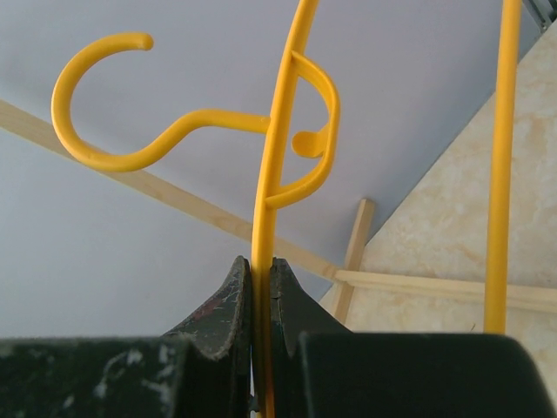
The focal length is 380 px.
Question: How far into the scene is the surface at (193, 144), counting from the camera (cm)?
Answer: Roughly 49.7 cm.

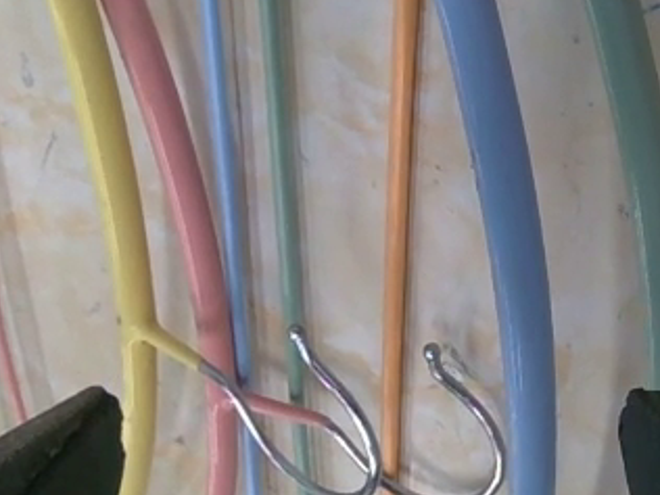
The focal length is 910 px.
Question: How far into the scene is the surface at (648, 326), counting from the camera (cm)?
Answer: Roughly 18.3 cm.

